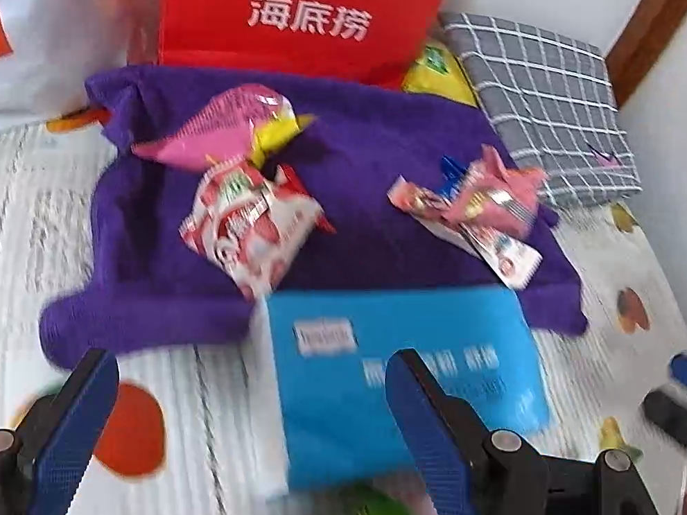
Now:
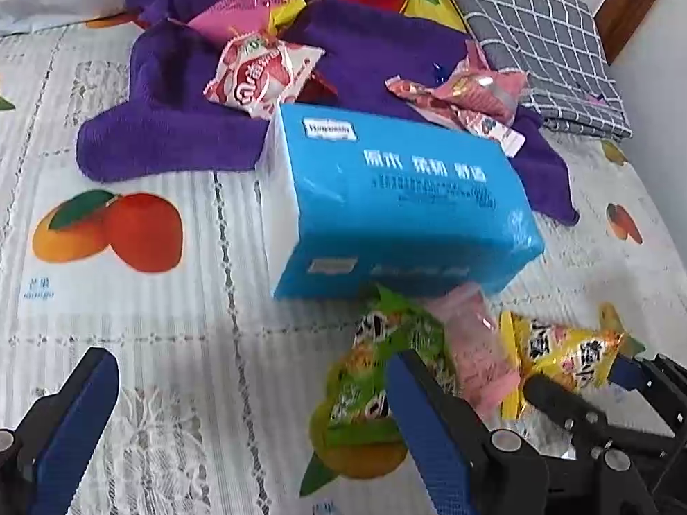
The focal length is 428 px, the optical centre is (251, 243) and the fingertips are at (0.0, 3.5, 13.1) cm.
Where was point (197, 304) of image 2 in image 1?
[185, 508]
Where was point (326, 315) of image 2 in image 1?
[317, 509]
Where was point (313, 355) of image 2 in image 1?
out of view
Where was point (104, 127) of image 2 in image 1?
[66, 319]
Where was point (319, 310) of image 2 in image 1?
[310, 505]
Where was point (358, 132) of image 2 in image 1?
[358, 333]
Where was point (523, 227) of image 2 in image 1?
[532, 410]
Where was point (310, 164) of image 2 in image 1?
[300, 395]
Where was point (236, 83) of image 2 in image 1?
[215, 237]
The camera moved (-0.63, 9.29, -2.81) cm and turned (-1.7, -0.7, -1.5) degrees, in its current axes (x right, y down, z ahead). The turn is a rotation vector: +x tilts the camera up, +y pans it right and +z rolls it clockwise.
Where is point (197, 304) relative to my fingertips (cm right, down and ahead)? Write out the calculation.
Same point in image 1: (185, 508)
Lens distortion: too large to triangulate
Depth ~ 20.8 cm
Right of the camera = (x - centre x) * depth / focal length = (197 - 251) * 20.8 / 428 = -2.6 cm
Down from the camera = (y - centre y) * depth / focal length = (304 - 243) * 20.8 / 428 = 3.0 cm
From the fingertips = (right, down, depth) - fingertips = (-2.6, 3.0, 20.8) - (0.0, 3.5, 13.1) = (-2.6, -0.5, 7.7) cm
Between the fingers? no
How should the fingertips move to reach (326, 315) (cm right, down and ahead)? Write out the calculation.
Same point in image 1: (317, 509)
Lens distortion: too large to triangulate
Depth ~ 21.7 cm
Right of the camera ~ 3.9 cm
Down from the camera ~ 3.8 cm
From the fingertips = (right, down, depth) - fingertips = (3.9, 3.8, 21.7) - (0.0, 3.5, 13.1) = (3.9, 0.3, 8.6) cm
Between the fingers? no
